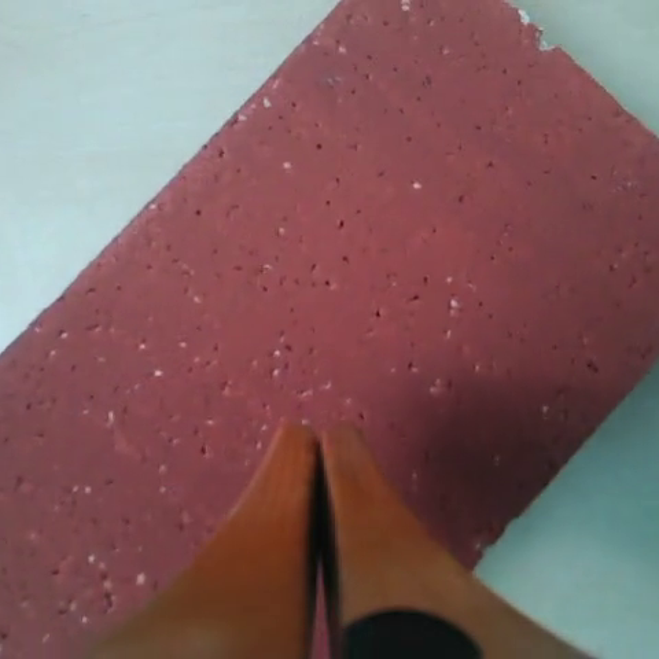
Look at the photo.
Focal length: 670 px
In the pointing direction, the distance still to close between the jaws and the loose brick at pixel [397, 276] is 7cm.
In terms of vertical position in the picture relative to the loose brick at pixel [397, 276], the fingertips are further down.
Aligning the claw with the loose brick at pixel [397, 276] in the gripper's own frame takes 2cm right and 1cm up.
